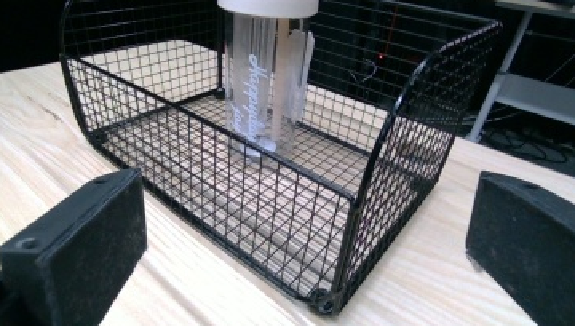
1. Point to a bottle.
(264, 82)
